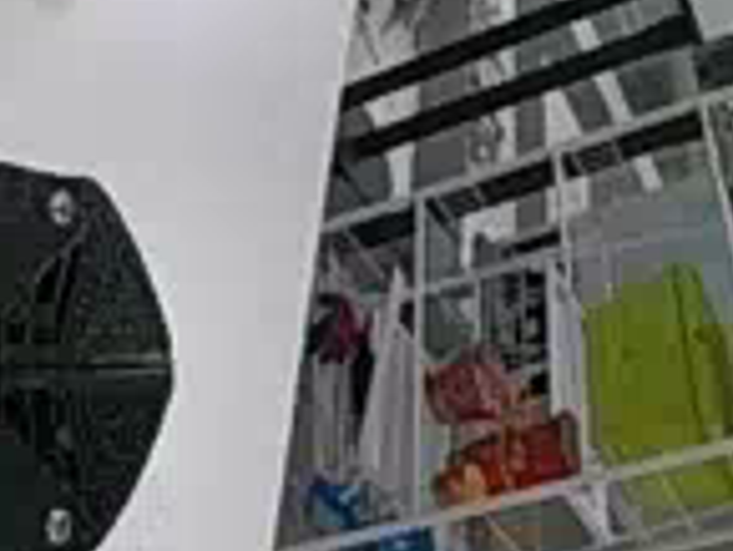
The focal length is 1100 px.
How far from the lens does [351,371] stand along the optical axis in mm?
2188

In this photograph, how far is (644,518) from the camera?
1.746 meters

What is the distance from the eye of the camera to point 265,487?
510 mm

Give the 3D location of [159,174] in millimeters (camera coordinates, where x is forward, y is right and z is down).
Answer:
(516, -90, -44)

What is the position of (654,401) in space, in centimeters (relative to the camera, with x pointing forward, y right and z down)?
(161.5, 43.8, 19.1)

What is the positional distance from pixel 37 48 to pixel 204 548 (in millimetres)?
212

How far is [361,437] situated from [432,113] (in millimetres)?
943

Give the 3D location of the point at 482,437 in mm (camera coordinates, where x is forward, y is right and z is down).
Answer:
(1807, 196, 269)

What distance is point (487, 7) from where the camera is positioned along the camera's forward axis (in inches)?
176.92

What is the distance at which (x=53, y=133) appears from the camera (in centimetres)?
46.1

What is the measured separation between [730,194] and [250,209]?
4.698 ft

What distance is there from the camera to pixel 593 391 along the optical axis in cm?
169.7

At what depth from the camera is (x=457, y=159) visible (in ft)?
11.664

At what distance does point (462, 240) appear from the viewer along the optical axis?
3.003 meters

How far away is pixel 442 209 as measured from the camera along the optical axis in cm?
214.4

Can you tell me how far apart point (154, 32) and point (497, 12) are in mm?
4174

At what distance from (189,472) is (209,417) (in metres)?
0.034
